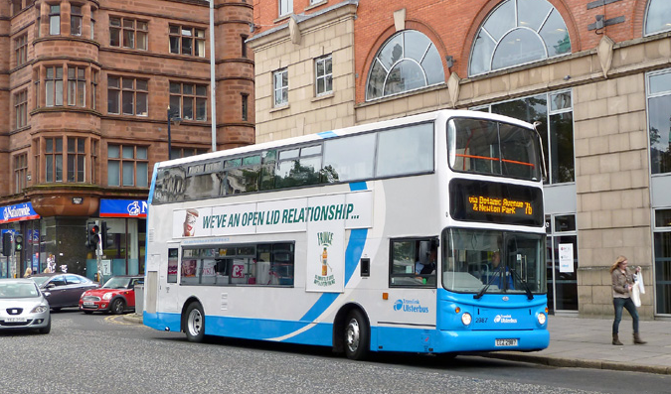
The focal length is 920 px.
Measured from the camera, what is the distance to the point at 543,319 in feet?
49.0

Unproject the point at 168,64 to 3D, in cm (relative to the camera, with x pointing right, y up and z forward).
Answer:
(-918, 732, 5036)

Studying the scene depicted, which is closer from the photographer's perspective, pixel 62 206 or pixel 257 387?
pixel 257 387

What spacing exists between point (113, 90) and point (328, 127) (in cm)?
2214

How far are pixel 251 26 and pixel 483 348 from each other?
70.7 ft

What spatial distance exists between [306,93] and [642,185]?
532 inches

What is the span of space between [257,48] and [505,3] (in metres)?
11.9

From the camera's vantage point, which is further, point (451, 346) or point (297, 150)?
point (297, 150)

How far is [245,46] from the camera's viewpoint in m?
52.4

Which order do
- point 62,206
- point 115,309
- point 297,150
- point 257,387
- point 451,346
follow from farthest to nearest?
point 62,206 → point 115,309 → point 297,150 → point 451,346 → point 257,387

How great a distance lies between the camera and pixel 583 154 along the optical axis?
2237cm

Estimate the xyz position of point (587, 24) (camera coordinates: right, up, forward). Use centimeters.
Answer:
(613, 421, 2218)

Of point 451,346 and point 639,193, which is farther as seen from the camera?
point 639,193

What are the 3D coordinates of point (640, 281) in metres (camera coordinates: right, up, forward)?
(5.88, -1.63, 17.59)

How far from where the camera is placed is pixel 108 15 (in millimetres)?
48531

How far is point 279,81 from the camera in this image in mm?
32801

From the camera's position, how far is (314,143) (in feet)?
55.4

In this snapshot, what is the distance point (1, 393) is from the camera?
37.7ft

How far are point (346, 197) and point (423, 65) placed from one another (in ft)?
39.0

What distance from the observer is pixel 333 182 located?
643 inches

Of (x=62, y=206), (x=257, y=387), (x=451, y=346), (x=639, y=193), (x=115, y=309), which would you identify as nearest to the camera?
(x=257, y=387)

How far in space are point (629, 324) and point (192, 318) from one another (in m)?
9.71

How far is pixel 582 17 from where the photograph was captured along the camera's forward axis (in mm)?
22337
